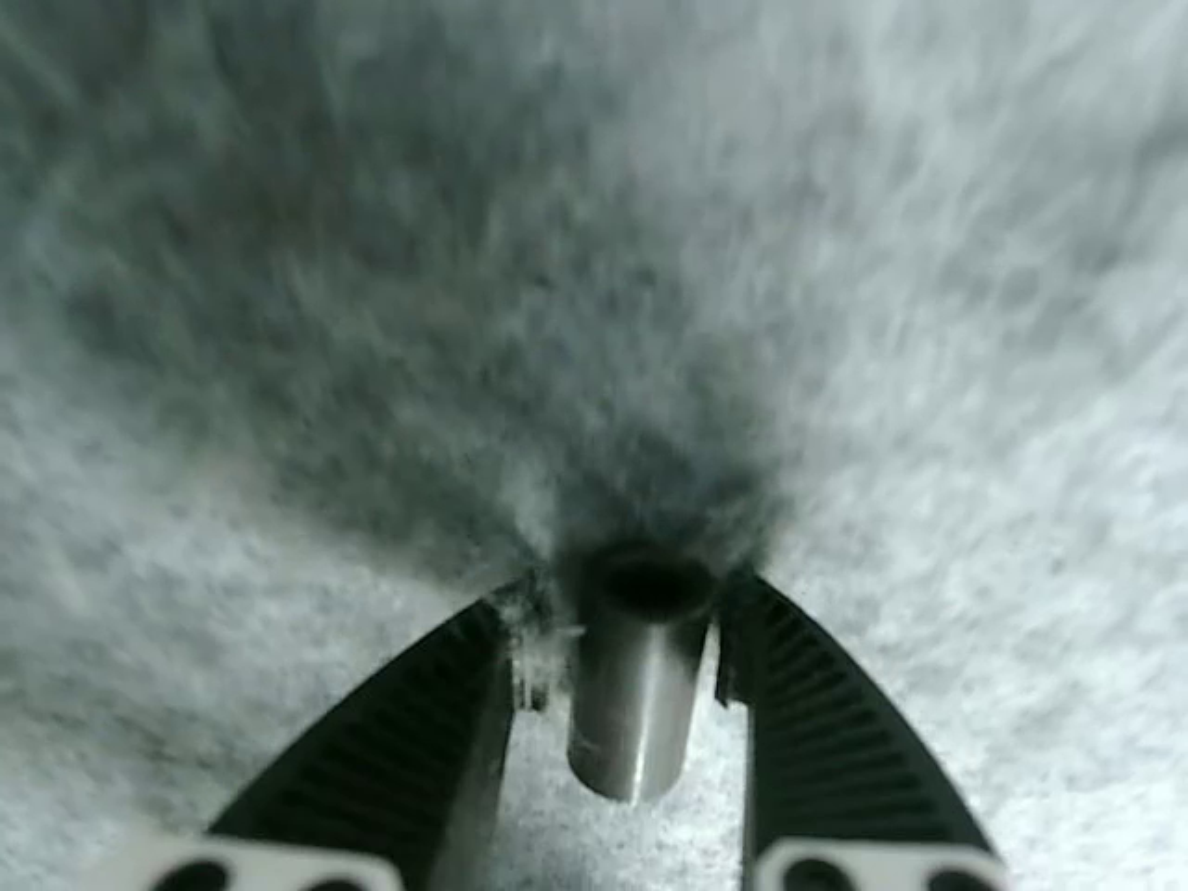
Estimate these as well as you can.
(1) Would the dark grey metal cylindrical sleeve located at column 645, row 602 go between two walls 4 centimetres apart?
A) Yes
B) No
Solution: A
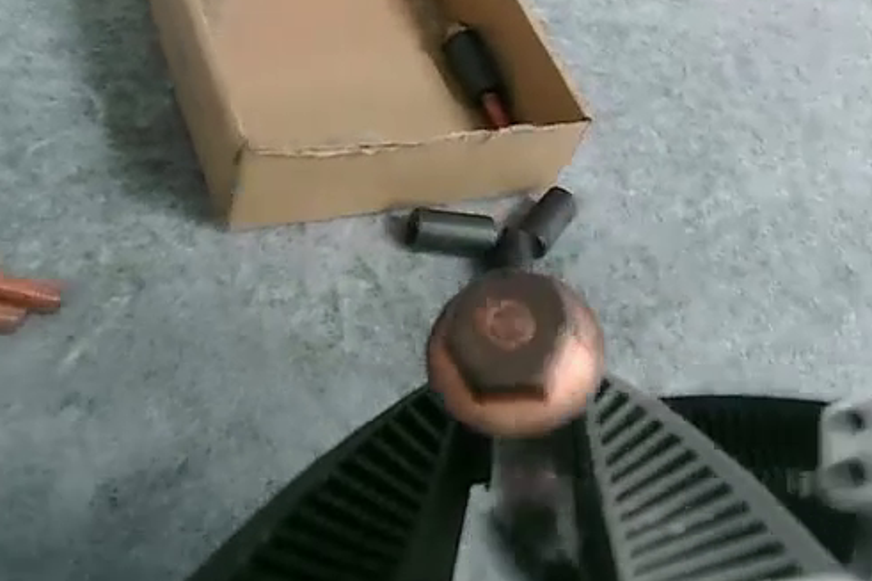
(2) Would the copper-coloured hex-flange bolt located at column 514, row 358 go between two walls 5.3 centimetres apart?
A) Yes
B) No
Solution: A
